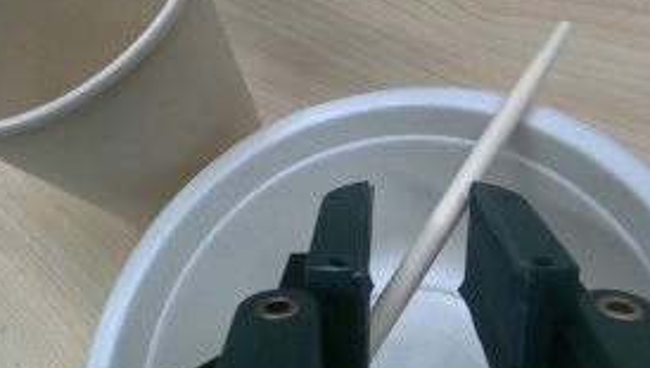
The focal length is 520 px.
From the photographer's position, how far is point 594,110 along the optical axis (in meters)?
0.165

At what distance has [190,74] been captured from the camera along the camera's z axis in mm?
122

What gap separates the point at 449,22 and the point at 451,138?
0.086 m

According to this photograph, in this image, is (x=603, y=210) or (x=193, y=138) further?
(x=193, y=138)

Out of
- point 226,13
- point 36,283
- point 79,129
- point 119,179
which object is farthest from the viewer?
point 226,13

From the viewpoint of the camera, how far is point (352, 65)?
0.200 metres

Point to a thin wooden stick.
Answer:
[515, 100]

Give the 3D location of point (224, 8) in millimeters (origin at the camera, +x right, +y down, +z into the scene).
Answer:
(-44, -78, 234)

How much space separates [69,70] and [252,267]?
0.083 metres

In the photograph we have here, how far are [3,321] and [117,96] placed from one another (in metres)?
0.123

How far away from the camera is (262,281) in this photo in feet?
0.474

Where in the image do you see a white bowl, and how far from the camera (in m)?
(636,193), 0.101 m

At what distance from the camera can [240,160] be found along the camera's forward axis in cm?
13.2

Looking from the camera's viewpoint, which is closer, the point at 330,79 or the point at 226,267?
the point at 226,267

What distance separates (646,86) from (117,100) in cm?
16.1

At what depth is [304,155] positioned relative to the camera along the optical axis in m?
0.136

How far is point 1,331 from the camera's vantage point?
0.607 ft

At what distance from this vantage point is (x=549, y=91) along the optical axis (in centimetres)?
17.3

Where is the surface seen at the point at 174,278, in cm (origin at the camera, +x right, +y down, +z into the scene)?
(-3.6, 2.3, 12.8)
